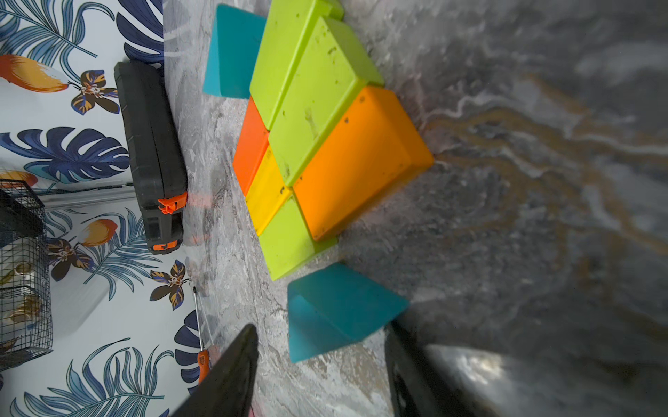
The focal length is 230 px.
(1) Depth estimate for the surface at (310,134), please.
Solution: About 0.092m
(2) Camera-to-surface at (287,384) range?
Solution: About 0.187m
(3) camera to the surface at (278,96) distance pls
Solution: About 0.106m
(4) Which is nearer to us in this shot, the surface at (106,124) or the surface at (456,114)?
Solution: The surface at (456,114)
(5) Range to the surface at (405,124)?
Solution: About 0.071m
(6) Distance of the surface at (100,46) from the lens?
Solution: About 0.442m
